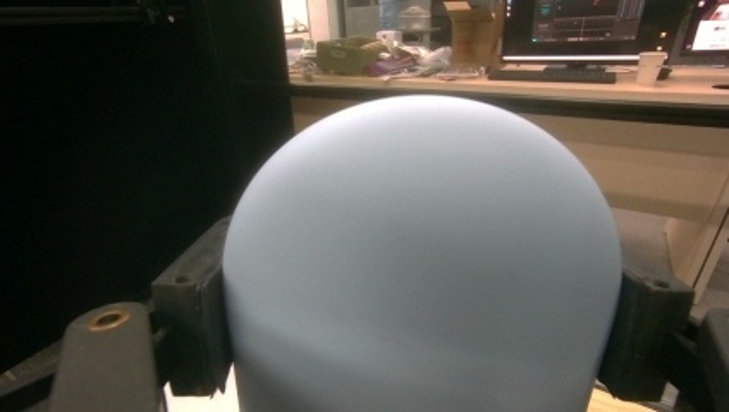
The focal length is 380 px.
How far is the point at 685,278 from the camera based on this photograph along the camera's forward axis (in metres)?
1.389

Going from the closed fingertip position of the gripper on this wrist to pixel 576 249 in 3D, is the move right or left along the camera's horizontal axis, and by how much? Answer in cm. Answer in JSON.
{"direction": "right", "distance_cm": 2.9}

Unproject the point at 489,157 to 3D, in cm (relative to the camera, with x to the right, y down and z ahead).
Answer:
(2.2, -0.9, 6.7)

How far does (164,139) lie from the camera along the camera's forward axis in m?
1.229

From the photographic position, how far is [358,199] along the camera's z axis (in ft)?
0.218

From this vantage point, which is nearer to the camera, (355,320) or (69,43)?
(355,320)

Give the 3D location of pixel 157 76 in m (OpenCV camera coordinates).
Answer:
(-0.654, -0.410, 1.176)

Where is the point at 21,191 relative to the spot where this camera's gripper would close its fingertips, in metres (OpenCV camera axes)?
(-0.892, -0.044, 0.845)

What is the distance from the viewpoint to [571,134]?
1380 millimetres

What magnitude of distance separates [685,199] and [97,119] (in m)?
1.904

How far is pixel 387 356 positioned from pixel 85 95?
1.288 meters

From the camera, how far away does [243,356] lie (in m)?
0.075

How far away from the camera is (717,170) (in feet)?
3.951

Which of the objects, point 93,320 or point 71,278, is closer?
point 93,320

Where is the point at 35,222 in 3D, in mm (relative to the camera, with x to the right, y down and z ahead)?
(-878, 44, 990)

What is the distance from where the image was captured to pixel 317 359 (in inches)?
2.62

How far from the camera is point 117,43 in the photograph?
107.3 cm

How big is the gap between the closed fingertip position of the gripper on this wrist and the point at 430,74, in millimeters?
1638

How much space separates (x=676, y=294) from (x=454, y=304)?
42 mm

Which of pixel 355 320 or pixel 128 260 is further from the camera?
pixel 128 260

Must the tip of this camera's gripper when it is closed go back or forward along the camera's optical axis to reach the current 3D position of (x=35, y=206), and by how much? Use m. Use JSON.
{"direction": "forward", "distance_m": 0.872}

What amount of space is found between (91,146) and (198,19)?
0.517 metres

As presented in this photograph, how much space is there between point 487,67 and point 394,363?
175.1 centimetres

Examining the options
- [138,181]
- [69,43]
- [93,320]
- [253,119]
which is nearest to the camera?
[93,320]

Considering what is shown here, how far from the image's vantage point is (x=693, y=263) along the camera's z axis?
1.341 m

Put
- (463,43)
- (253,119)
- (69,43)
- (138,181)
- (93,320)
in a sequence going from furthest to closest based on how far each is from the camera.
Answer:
(463,43) → (253,119) → (138,181) → (69,43) → (93,320)
